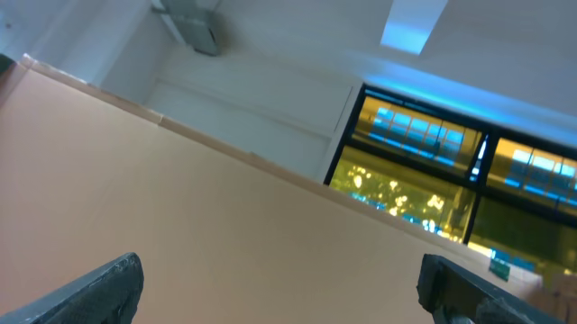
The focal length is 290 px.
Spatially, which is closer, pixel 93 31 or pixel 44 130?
pixel 44 130

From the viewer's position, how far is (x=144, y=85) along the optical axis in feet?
8.796

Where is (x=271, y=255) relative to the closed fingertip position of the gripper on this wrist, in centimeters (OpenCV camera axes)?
(-3.4, 20.4, 64.8)

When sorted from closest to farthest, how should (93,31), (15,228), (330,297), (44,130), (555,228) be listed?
(330,297), (15,228), (44,130), (555,228), (93,31)

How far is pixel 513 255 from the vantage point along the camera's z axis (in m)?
2.162

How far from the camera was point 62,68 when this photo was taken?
7.632 feet

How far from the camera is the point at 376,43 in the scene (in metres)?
2.243

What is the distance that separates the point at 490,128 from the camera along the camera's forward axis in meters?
2.378

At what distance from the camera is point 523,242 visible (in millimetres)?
2177

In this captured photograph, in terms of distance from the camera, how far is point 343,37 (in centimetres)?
228.6

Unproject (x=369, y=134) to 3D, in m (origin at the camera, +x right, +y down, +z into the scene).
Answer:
(0.724, -0.231, 2.530)

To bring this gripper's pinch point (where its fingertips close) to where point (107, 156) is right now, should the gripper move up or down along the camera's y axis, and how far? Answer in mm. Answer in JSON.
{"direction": "up", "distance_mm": 49}

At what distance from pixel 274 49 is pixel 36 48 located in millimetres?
1822

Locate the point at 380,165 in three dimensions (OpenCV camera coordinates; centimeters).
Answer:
(81.1, 3.4, 248.4)

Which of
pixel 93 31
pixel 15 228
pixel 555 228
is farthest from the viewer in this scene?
pixel 93 31

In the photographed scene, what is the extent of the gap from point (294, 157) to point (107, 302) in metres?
2.402

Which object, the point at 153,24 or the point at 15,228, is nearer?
the point at 15,228

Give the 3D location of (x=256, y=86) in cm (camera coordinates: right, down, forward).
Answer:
(-26.3, -67.7, 266.0)

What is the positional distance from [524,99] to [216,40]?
2.540 meters

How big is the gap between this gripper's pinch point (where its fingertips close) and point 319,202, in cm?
69.0

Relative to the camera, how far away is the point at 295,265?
734 millimetres

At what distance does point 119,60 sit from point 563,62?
10.549 ft

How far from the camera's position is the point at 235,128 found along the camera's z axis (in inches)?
101.29

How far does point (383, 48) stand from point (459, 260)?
6.232 feet

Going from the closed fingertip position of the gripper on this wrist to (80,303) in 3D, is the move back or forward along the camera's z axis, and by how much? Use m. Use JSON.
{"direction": "back", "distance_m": 0.028}

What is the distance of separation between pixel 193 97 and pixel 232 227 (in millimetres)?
2174

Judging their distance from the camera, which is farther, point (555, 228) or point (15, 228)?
point (555, 228)
